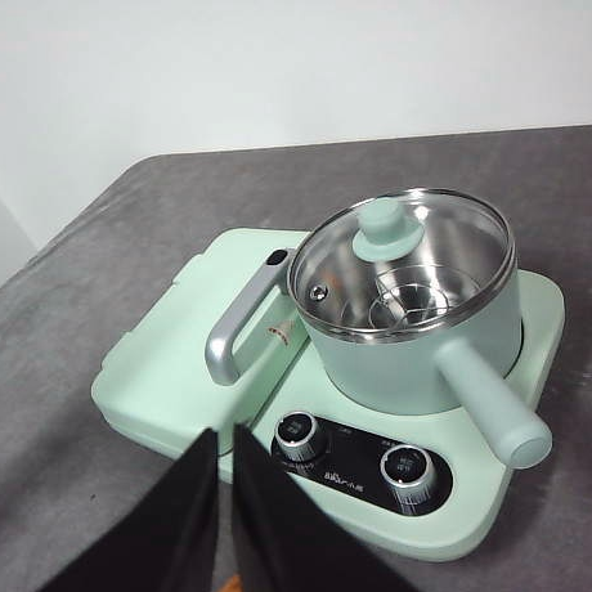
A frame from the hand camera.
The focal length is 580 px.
> How wide does the hand have to open to take the small knob at pixel (299, 436), in cm? A rough figure will do. Reply in plain English.
I'd estimate 3 centimeters.
